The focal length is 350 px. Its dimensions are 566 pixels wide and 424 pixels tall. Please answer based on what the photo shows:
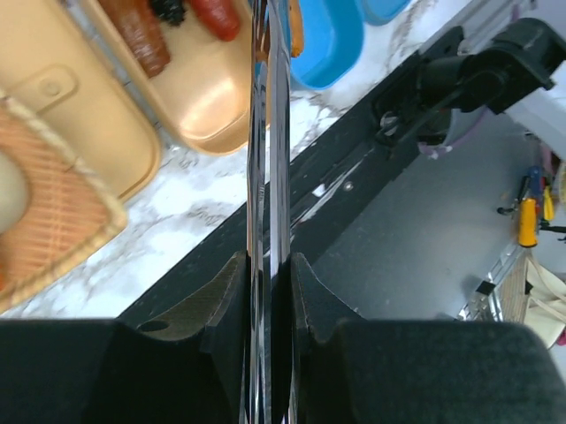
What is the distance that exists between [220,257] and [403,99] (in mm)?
302

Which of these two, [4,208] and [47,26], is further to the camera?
[47,26]

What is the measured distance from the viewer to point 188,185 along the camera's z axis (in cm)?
31.6

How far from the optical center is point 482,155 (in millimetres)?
598

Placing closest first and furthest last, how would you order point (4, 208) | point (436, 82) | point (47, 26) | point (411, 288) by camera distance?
point (4, 208), point (47, 26), point (436, 82), point (411, 288)

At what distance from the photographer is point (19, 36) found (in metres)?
0.220

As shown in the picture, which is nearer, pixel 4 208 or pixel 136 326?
pixel 4 208

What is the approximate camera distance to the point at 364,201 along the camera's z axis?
0.455 m

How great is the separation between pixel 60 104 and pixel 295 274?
22.6 centimetres

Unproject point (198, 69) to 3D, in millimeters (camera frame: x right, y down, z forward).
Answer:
(-74, -124, 291)

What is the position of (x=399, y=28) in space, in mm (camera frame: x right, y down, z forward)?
(138, -229, 419)

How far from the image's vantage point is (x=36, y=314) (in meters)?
0.269

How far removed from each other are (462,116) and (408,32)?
175mm

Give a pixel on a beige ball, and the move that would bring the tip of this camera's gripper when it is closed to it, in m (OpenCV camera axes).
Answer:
[8,189], offset (-0.160, -0.035, 0.057)

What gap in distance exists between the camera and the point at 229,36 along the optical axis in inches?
10.85

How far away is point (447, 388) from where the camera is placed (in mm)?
30

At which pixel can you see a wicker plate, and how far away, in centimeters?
(62,230), 23.2 centimeters

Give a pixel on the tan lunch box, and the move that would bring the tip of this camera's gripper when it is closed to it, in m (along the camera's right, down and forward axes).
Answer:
(208, 102), offset (-0.061, -0.119, 0.153)

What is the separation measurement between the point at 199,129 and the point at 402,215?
331 mm

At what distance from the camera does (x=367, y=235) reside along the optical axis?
1.554 ft
